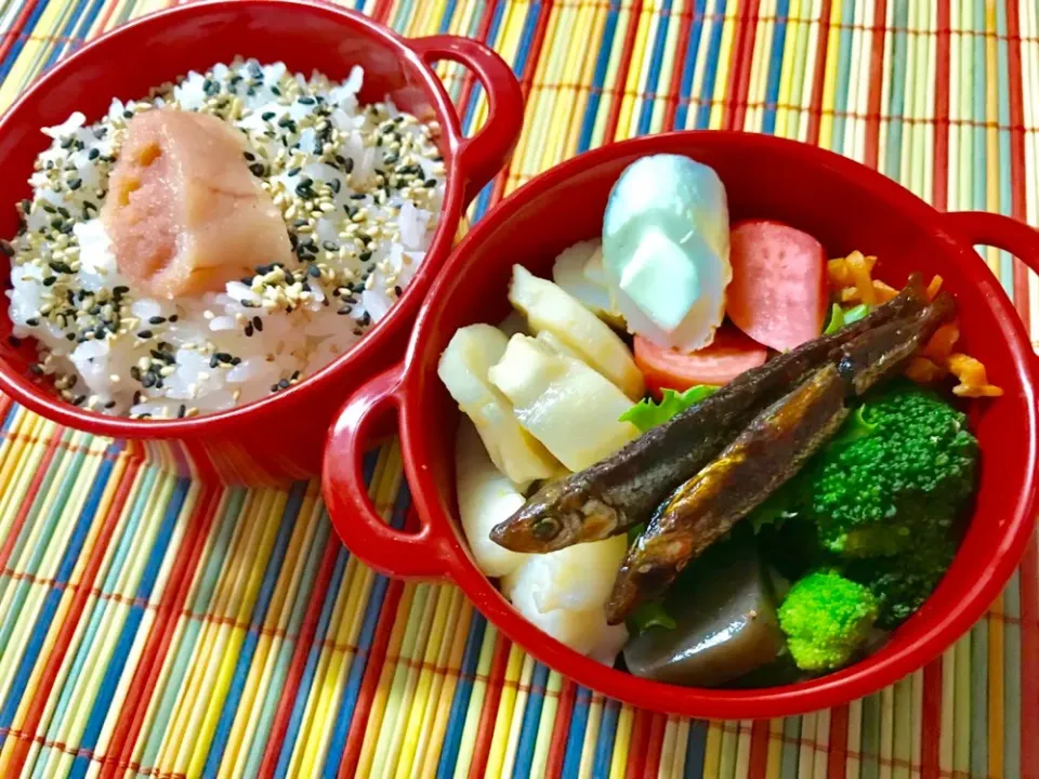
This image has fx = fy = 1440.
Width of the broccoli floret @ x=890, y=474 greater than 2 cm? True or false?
true
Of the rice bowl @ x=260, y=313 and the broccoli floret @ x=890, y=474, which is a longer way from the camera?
rice bowl
